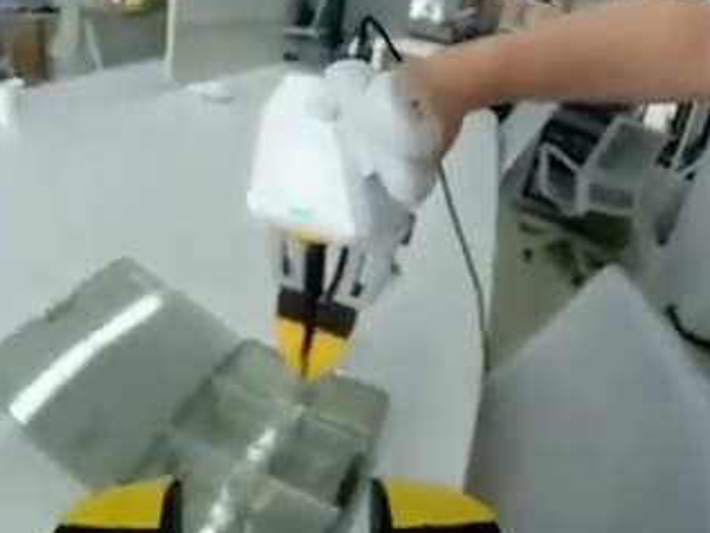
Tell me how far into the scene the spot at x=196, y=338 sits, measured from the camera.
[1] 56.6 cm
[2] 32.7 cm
2

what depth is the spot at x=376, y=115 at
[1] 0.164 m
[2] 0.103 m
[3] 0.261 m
1

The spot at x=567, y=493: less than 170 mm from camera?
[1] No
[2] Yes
1

